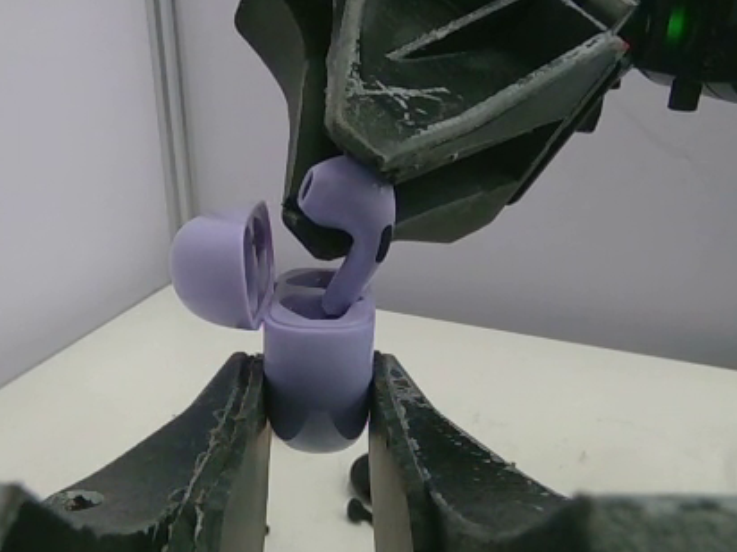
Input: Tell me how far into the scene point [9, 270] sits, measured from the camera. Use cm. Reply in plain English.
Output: Point [9, 270] has a depth from the camera of 68.3 cm.
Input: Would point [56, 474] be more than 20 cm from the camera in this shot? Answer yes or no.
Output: Yes.
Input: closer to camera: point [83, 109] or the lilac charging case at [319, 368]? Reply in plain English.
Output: Comparing point [83, 109] with the lilac charging case at [319, 368], the nearer to the camera is the lilac charging case at [319, 368].
